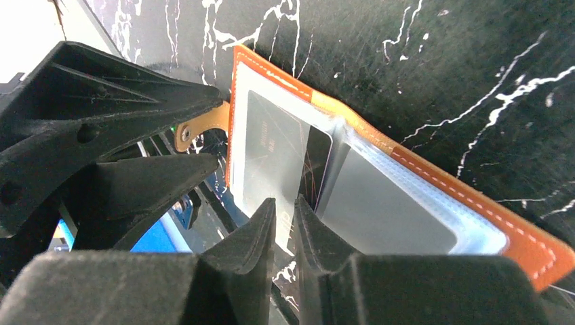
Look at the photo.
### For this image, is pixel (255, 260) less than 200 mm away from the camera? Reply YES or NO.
YES

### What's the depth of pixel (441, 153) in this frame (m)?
0.100 m

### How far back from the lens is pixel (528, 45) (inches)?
2.9 in

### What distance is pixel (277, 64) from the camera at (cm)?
14.3 cm

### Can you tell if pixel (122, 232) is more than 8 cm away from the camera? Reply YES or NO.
YES

